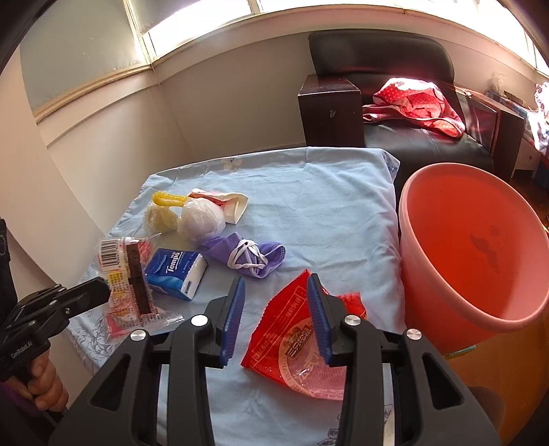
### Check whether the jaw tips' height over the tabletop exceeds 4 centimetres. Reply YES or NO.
YES

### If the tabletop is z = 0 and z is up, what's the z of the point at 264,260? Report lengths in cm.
1.6 centimetres

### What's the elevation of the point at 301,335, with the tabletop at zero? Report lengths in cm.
2.5 centimetres

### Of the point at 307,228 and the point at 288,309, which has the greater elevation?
the point at 288,309

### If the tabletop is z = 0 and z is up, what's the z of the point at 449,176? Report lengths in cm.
2.5 centimetres

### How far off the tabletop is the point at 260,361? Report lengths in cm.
2.0 centimetres

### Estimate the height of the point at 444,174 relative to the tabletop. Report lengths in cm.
2.8 centimetres

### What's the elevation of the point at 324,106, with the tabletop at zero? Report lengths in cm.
1.9 centimetres

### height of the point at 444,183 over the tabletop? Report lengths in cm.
1.6 centimetres

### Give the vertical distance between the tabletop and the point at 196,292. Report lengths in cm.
0.0 centimetres

